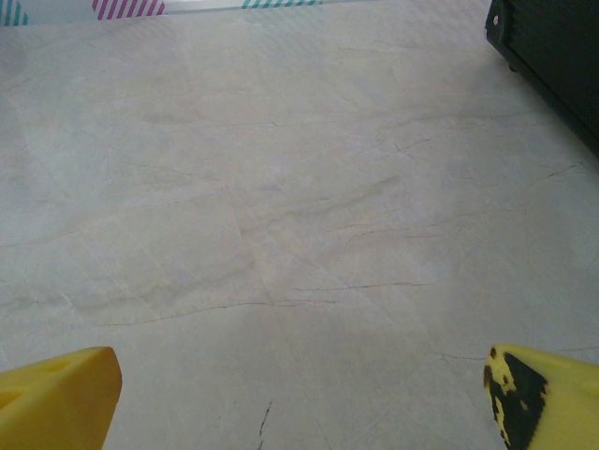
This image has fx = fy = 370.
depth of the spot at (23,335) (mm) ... 177
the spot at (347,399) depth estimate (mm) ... 143
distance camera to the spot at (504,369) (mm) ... 86
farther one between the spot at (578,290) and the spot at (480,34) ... spot at (480,34)
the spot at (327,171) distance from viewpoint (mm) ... 221
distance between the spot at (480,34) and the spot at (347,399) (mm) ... 303
